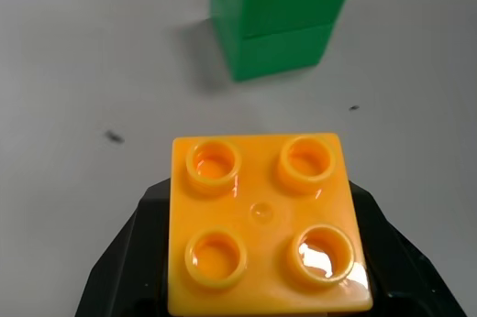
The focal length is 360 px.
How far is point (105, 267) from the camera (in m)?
0.065
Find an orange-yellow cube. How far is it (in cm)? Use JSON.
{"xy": [266, 244], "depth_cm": 6.5}
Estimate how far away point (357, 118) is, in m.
0.119
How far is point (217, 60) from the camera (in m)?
0.130
